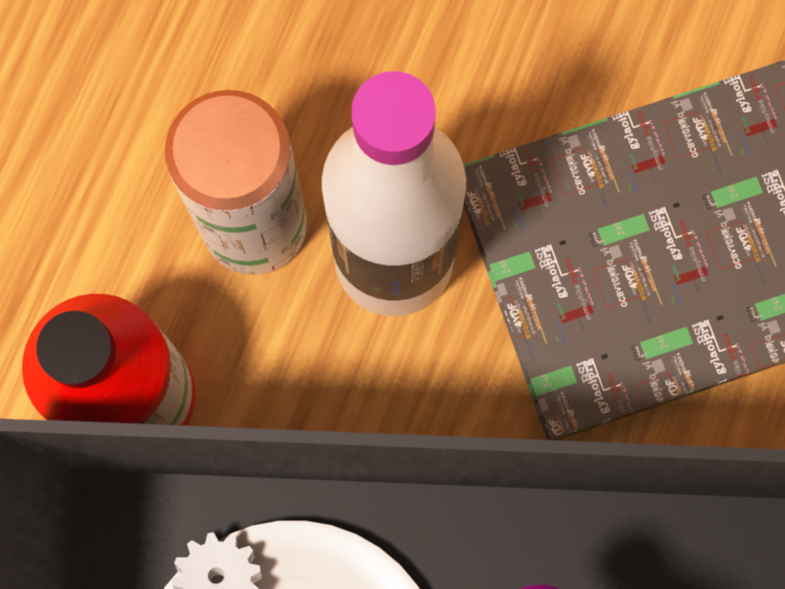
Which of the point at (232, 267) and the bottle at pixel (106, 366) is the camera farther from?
point at (232, 267)

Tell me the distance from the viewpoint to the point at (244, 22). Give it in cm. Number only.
79.8

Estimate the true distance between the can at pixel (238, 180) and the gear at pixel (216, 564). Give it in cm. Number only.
18.5

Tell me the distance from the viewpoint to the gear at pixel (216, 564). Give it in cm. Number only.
70.8

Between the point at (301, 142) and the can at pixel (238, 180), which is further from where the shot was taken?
point at (301, 142)

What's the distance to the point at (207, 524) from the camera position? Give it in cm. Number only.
74.3

